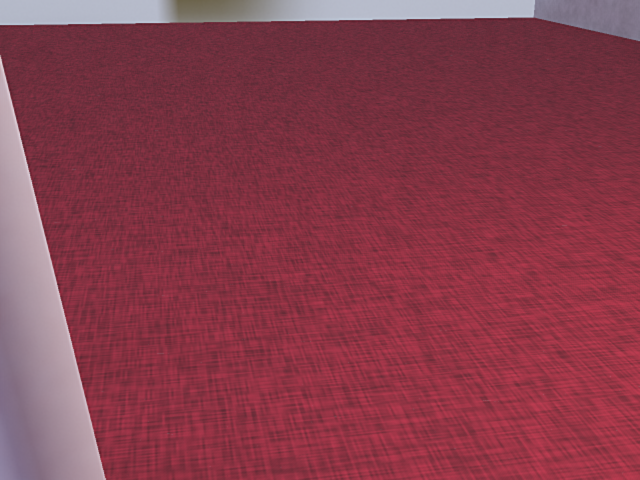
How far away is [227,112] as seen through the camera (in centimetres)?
237.5

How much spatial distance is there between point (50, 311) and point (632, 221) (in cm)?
132.1

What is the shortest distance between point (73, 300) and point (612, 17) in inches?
148.60

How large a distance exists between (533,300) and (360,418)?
398 millimetres

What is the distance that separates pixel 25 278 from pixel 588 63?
3.269m

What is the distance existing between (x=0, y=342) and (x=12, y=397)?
2.5 centimetres

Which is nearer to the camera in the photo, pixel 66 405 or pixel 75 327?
pixel 66 405

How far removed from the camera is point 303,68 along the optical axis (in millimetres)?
3150

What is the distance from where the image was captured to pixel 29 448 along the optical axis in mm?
352

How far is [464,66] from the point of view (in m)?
3.213

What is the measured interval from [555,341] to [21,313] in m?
0.829

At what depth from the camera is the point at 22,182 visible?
13.46 inches

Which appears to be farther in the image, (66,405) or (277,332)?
(277,332)

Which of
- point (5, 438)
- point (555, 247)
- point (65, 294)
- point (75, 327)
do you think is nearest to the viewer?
point (5, 438)

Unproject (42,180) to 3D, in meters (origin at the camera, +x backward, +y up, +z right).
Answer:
(-1.718, 0.123, -0.575)

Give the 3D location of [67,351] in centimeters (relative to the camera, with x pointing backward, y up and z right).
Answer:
(-36.7, -4.9, -11.2)

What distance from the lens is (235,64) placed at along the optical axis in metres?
3.238

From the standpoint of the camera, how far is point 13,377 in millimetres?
343

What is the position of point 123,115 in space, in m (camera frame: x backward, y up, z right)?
(-2.330, 0.350, -0.552)

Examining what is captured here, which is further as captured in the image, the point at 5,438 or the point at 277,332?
the point at 277,332

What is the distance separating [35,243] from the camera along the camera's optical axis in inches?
13.71

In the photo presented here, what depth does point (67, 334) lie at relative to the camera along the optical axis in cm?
37.3

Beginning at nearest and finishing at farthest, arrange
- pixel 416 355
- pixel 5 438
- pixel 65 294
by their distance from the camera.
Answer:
1. pixel 5 438
2. pixel 416 355
3. pixel 65 294
